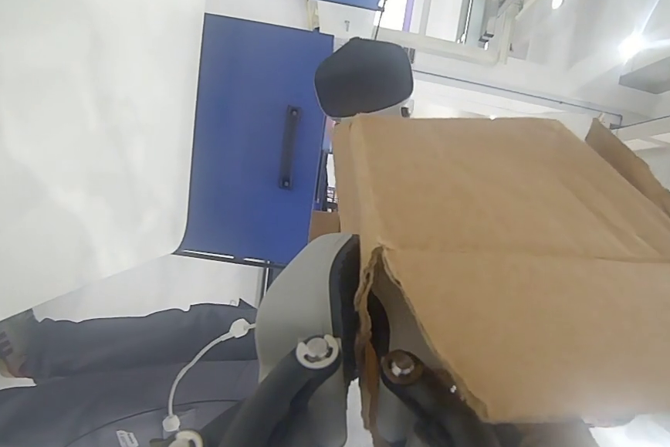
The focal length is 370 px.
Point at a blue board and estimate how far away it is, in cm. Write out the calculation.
Pixel: (255, 71)
Opposite edges: (244, 258), (270, 24)
Span in pixels = √((270 − 244)² + (258 − 24)²) = 235 px
Physical span ≈ 39.7 cm
Depth = focal length × physical span ÷ span in pixels = 370 × 39.7 ÷ 235 = 62.5 cm
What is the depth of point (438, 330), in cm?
8.6
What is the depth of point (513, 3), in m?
5.488
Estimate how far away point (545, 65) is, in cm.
571.4
